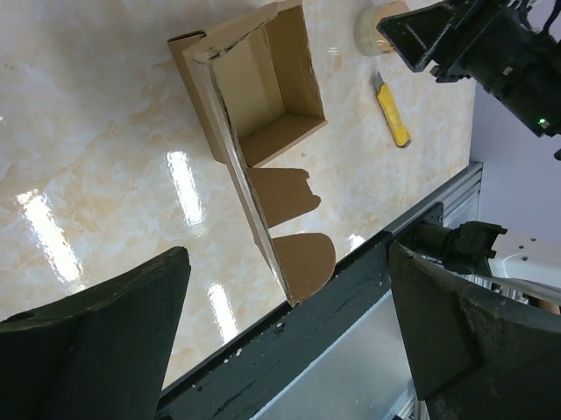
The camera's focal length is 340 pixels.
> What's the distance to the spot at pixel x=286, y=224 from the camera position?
approximately 422 mm
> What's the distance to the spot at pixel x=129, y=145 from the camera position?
approximately 276 mm
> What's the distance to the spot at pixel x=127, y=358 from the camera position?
approximately 93 mm
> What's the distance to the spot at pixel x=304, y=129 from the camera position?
approximately 326 mm
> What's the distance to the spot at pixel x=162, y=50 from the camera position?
approximately 276 mm
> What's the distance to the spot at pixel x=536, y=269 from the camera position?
approximately 482 mm
